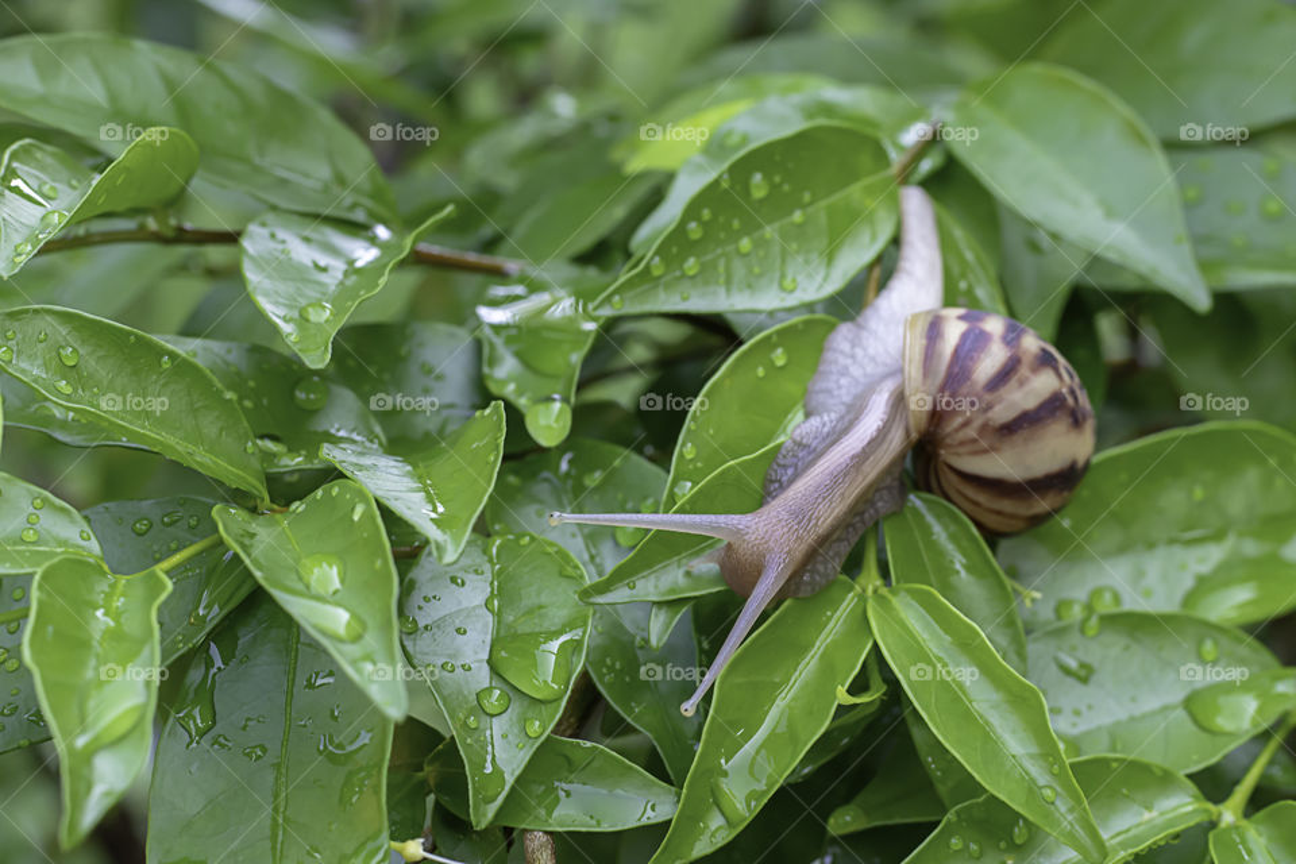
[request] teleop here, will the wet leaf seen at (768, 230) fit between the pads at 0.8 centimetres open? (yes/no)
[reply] no
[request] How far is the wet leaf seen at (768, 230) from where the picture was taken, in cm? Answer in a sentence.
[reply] From the viewpoint of this photo, the wet leaf seen at (768, 230) is 17.2 centimetres away.
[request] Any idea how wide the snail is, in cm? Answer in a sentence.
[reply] The real width of the snail is roughly 3.2 centimetres.
